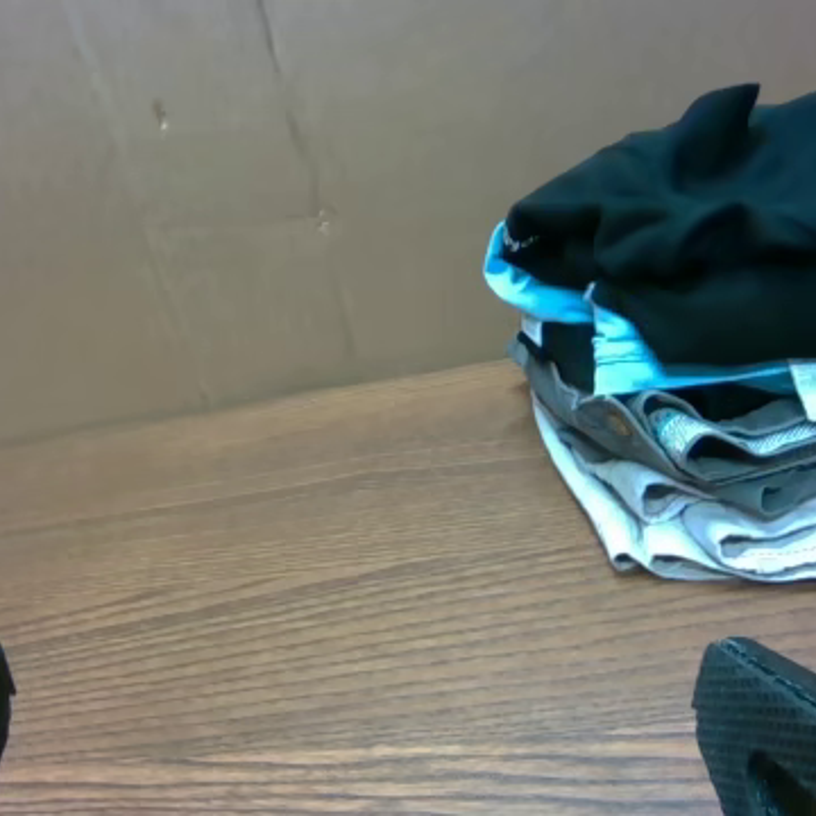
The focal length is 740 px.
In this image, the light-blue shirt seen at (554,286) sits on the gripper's right.
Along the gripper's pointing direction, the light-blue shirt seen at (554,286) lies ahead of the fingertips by 341 mm.
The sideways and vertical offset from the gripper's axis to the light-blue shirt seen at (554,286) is 114 mm right and 43 mm down.
